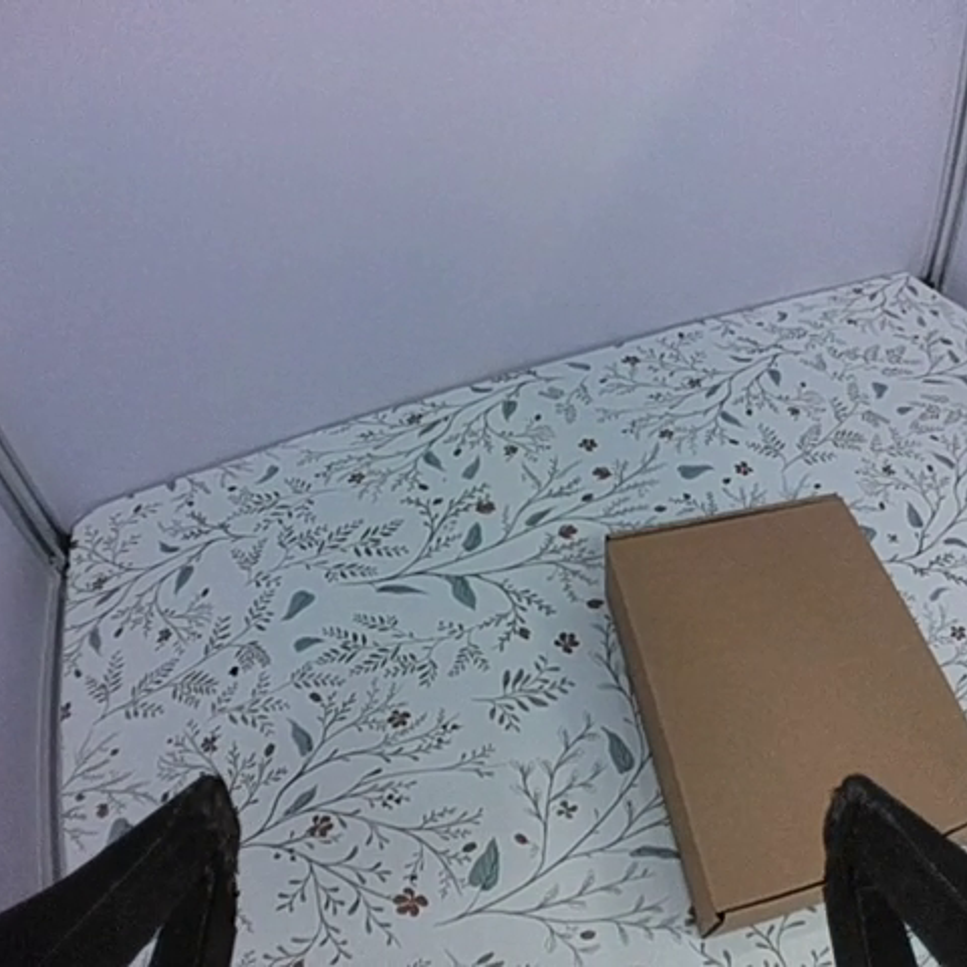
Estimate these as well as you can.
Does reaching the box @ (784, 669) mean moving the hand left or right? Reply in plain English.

Should be right.

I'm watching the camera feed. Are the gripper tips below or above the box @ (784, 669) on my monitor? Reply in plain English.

The gripper tips appear below the box @ (784, 669) in the image.

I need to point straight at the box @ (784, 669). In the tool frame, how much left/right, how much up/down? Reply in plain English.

You'd move 149 millimetres right and 175 millimetres down.

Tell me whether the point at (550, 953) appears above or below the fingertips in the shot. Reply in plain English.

In the shot, the point at (550, 953) is below the fingertips.

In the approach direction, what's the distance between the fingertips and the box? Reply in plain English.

Around 230 millimetres to go.

